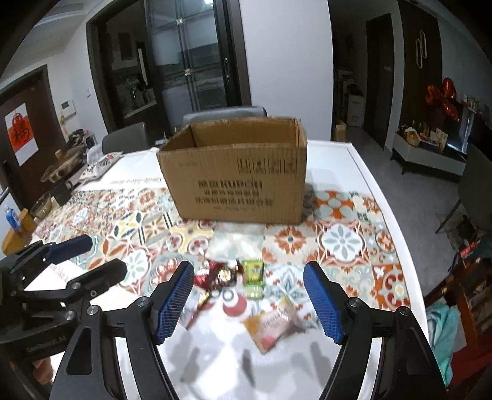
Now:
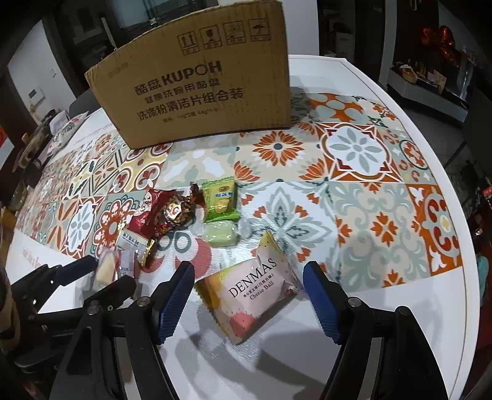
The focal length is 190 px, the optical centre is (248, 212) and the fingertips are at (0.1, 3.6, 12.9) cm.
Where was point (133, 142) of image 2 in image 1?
[185, 214]
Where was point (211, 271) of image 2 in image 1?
[247, 313]
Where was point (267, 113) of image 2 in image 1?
[286, 215]
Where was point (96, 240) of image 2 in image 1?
[153, 283]
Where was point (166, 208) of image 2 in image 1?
[219, 273]
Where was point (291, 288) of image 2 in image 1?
[294, 323]
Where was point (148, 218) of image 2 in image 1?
[207, 278]
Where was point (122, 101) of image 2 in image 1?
[185, 186]
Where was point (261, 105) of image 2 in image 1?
[283, 211]
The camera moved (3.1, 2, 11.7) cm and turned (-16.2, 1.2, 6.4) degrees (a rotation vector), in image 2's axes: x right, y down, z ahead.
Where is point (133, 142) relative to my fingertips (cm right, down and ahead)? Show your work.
Same point in image 1: (185, 214)
Lens distortion: too large to triangulate
Depth by eye: about 22.3 cm
Right of the camera: about -16.5 cm
Down from the camera: about -10.0 cm
Offset = (right, down, depth) - fingertips = (-16.5, -10.0, 22.3) - (0.1, 3.6, 12.9) = (-16.6, -13.6, 9.4) cm
Would closing now pinch that exact spot? no
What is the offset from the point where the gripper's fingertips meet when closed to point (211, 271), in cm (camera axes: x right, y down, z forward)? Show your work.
Same point in image 1: (247, 313)
Lens distortion: large, but it has little effect on this depth
Without the rotation = (247, 313) rotated by (16.2, -1.2, -6.4) degrees = (251, 252)
Disparity in x = 251 - 211 = 40 px
Pixels from centre = 251 - 248 = 3 px
Depth = (focal length * move right - pixels from centre * move ahead) / disparity = (190 * 3.1 - 3 * 11.7) / 40 = (589 - 35.1) / 40 = 553.9 / 40 = 13.8 cm
Right of the camera: about -2.8 cm
Down from the camera: about 4.5 cm
Offset = (right, down, depth) - fingertips = (-2.8, 4.5, 13.8) - (0.1, 3.6, 12.9) = (-2.9, 0.9, 0.9) cm
Would closing now pinch that exact spot? maybe
